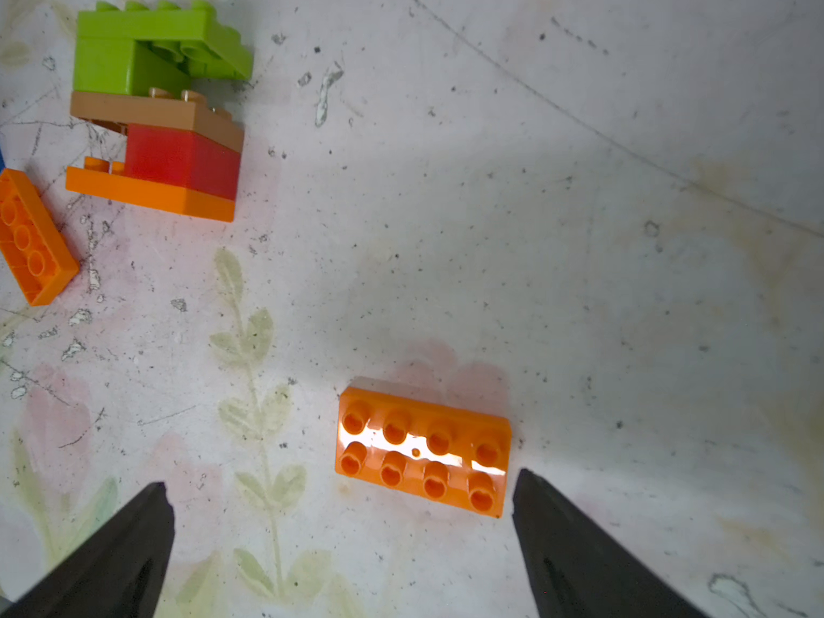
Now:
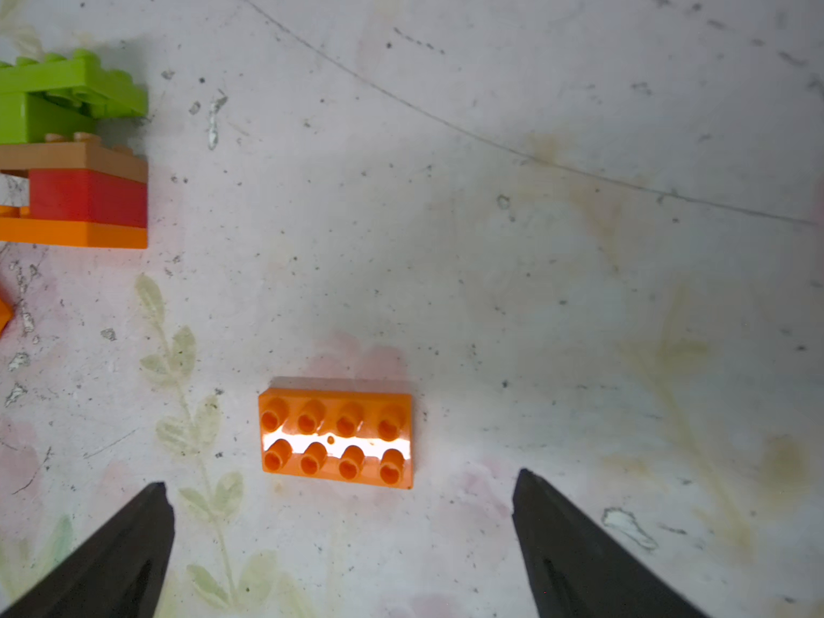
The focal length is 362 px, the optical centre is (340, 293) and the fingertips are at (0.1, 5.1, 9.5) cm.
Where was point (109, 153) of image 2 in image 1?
[213, 117]
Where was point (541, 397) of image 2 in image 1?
[660, 445]
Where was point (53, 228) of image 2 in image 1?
[148, 190]
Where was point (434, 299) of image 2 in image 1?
[552, 322]
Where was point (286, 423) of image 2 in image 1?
[370, 428]
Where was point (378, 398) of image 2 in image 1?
[473, 418]
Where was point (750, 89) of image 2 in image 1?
out of view
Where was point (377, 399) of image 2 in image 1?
[473, 419]
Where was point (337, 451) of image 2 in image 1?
[420, 465]
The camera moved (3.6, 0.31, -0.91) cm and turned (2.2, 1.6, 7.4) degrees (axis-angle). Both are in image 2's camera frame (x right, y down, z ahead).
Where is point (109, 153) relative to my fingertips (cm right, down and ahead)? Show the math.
Match in image 1: (213, 117)
Lens distortion: small
Corrected for the turn = (213, 117) rotated by (-2.2, -1.6, -7.4) degrees = (183, 150)
Parallax in x = 183 − 109 = 74 px
Pixels from centre = 183 − 340 = -157 px
Depth = (focal length × move right − pixels from centre × move ahead) / parallax = (362 × 3.6 − (-157) × (-0.91)) / 74 = (1303.2 − 142.87) / 74 = 1160.33 / 74 = 15.7 cm
Right of the camera ≈ -10.0 cm
Down from the camera ≈ -5.7 cm
From the fingertips = (right, down, depth) − fingertips = (-10.0, -5.7, 15.7) − (0.1, 5.1, 9.5) = (-10.1, -10.8, 6.2) cm
If I closed now, would that point be between the fingertips? no
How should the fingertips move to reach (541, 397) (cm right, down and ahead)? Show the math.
Match in image 1: (660, 445)
Lens distortion: small
Corrected for the turn = (660, 445) rotated by (-2.2, -1.6, -7.4) degrees = (664, 416)
Parallax in x = 664 − 541 = 123 px
Pixels from centre = 664 − 340 = 324 px
Depth = (focal length × move right − pixels from centre × move ahead) / parallax = (362 × 3.6 − 324 × (-0.91)) / 123 = (1303.2 − (-294.84)) / 123 = 1598.04 / 123 = 13.0 cm
Right of the camera ≈ 7.2 cm
Down from the camera ≈ 3.5 cm
From the fingertips = (right, down, depth) − fingertips = (7.2, 3.5, 13.0) − (0.1, 5.1, 9.5) = (7.1, -1.6, 3.5) cm
If I closed now, would that point be between the fingertips? no
